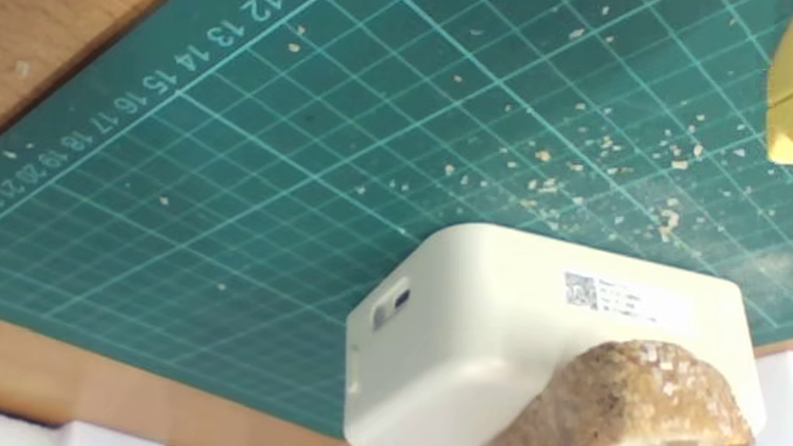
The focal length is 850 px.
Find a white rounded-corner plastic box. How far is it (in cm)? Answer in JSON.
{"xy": [499, 300], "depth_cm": 30.9}
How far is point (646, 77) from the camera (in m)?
0.249
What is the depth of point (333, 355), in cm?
43.8
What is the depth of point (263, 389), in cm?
48.1
